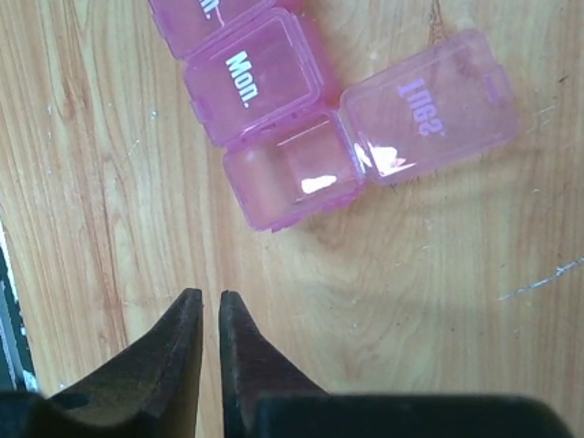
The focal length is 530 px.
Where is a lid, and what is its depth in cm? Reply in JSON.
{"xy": [450, 105], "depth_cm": 14.9}
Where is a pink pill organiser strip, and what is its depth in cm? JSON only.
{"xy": [306, 150], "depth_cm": 15.2}
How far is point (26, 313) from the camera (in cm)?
26.7
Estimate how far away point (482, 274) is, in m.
0.159
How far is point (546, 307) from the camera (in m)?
0.153
